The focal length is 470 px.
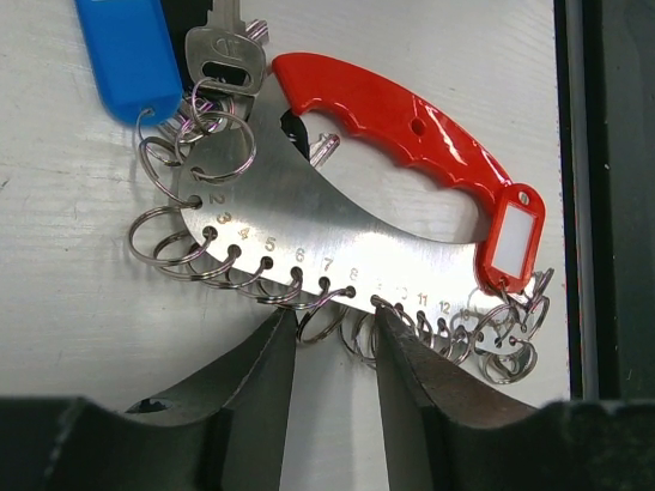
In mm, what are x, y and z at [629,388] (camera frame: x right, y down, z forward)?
(157, 74, 236)

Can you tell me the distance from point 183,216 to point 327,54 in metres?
0.08

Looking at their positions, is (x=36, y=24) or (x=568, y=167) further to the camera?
(x=568, y=167)

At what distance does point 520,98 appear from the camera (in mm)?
220

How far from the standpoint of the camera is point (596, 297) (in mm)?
234

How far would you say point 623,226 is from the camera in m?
0.25

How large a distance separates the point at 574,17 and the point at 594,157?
7.7 cm

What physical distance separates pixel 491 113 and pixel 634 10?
14.4cm

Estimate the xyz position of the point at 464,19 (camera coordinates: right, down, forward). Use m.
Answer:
(0.060, -0.099, 0.207)

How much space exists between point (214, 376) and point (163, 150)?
0.08m

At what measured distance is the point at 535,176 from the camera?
0.722ft

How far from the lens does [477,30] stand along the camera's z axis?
21.1 centimetres

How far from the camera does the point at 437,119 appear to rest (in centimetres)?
18.3

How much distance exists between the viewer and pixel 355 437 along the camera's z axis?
0.16 metres

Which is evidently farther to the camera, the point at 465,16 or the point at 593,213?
the point at 593,213

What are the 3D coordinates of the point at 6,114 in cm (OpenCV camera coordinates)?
(-8.2, -3.3, 12.2)

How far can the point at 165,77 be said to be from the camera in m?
0.14

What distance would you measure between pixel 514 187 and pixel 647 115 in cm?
14.1

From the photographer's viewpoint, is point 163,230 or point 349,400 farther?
point 349,400

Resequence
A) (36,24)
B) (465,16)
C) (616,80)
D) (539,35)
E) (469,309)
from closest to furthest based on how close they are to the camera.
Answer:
1. (36,24)
2. (469,309)
3. (465,16)
4. (539,35)
5. (616,80)

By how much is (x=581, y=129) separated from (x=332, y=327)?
18.0cm

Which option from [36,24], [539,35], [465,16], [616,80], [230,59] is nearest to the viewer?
[36,24]

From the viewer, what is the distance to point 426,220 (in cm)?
18.5
